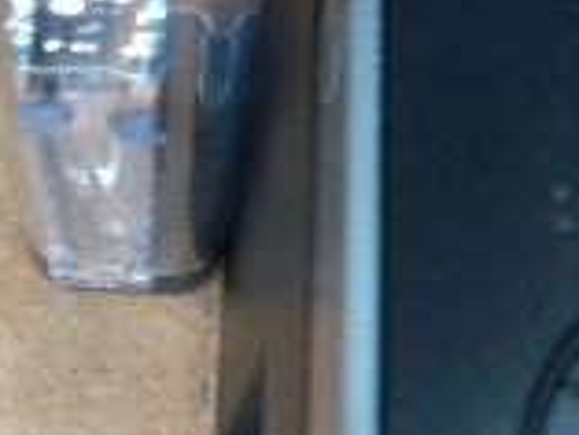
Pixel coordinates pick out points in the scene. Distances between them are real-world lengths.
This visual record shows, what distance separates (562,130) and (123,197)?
110mm

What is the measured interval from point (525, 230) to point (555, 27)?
0.036 m

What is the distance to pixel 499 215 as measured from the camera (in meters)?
0.167

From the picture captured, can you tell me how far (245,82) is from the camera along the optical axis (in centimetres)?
31.1

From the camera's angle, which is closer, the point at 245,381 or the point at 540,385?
the point at 540,385

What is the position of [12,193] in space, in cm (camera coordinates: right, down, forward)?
(-11.6, -1.0, 48.2)

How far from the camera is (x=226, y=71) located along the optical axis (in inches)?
11.77

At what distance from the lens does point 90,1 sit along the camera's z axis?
0.689 feet

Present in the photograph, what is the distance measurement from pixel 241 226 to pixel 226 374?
8.5cm

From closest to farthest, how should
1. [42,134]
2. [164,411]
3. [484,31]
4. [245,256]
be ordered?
[484,31] < [42,134] < [245,256] < [164,411]

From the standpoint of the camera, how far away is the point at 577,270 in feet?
0.544

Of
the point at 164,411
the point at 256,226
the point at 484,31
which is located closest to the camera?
the point at 484,31

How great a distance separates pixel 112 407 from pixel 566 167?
1.044ft

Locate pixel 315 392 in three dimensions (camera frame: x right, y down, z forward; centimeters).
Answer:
(0.4, 2.8, 18.0)

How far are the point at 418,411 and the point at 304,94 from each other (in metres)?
0.082

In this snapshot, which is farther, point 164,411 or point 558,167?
point 164,411

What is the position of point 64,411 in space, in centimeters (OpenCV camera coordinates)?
(-9.0, 7.8, 45.4)

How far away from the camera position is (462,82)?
0.175 m

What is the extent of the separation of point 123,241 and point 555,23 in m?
0.134

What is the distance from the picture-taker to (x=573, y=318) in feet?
0.535

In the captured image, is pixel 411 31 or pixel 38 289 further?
pixel 38 289

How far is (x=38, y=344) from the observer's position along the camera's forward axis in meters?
0.462

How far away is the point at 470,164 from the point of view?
0.558 feet
